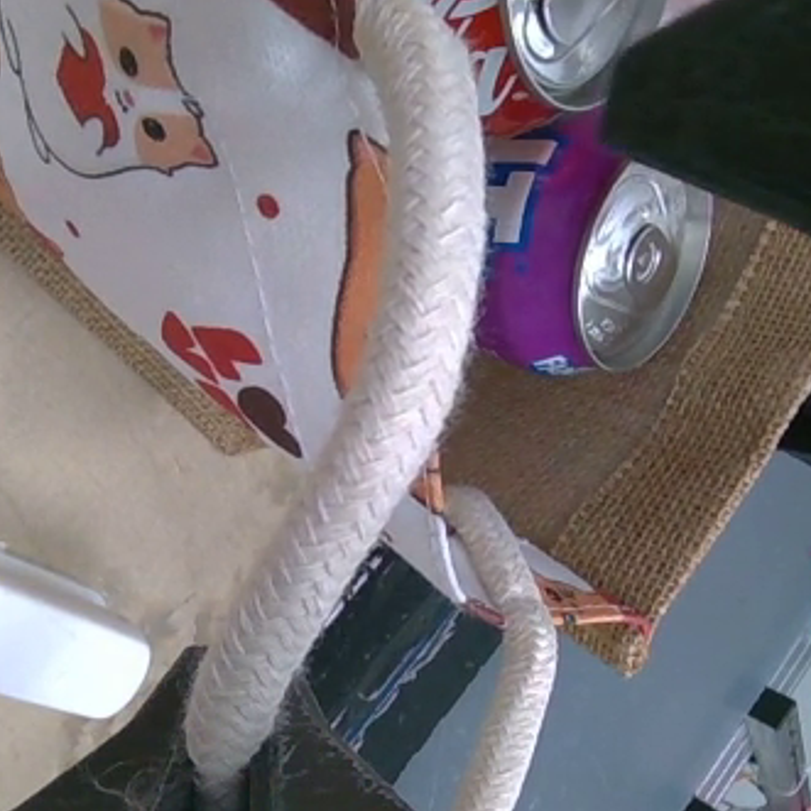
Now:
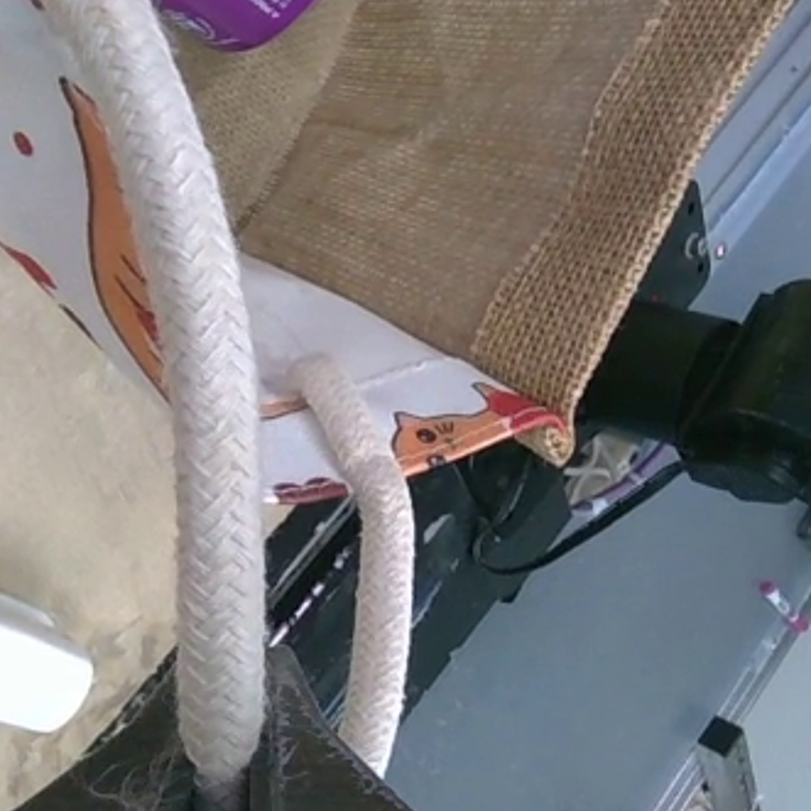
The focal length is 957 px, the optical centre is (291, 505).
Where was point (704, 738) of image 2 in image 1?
[754, 710]
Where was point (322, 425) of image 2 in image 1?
moved
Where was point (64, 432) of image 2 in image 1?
[116, 400]
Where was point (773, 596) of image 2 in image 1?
out of view
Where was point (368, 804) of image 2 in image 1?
on the gripper
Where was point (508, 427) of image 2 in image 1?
moved
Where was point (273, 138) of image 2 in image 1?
hidden
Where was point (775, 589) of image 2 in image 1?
out of view
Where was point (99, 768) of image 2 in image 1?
on the gripper
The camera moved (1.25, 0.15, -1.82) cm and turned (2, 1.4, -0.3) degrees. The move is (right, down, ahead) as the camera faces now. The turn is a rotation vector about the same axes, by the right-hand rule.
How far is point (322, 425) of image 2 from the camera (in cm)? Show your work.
In image 1: it moved, so can't triangulate
Depth by eye ≈ 17.1 cm
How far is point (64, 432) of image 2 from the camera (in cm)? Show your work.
In image 1: (116, 400)
Lens distortion: small
Without the rotation = (116, 400) rotated by (-2, -1.4, 0.3) degrees = (93, 432)
Disparity in x = 93 - 64 = 29 px
Pixels from centre = 93 - 291 = -198 px
Depth = (focal length * move right - pixels from centre * move ahead) / disparity = (957 * 1.25 - (-198) * (-1.82)) / 29 = (1196.25 - 360.36) / 29 = 835.89 / 29 = 28.8 cm
